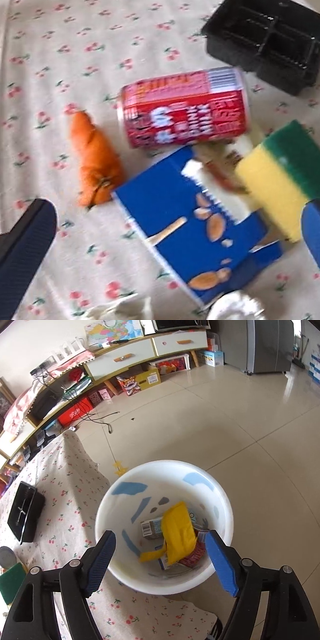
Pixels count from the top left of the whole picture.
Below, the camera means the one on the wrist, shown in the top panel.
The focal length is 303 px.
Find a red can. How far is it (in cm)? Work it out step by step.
Location: (183, 115)
Endpoints: (119, 116), (246, 100)
Size in pixels = sqrt((246 - 119)**2 + (116 - 100)**2) = 128 px
Physical size ~ 8.5 cm
Depth = focal length * physical size / size in pixels = 303 * 8.5 / 128 = 20.1 cm
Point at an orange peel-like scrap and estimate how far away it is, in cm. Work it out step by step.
Location: (94, 161)
Endpoints: (78, 160), (119, 154)
Size in pixels = sqrt((119 - 78)**2 + (160 - 154)**2) = 41 px
Physical size ~ 3.0 cm
Depth = focal length * physical size / size in pixels = 303 * 3.0 / 41 = 22.2 cm
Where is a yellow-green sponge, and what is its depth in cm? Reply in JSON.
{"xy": [289, 178], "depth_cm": 15.3}
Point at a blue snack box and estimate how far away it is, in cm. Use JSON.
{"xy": [195, 232], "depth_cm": 18.3}
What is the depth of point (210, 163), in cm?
20.6
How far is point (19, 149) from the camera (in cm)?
22.1
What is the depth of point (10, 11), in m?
0.308
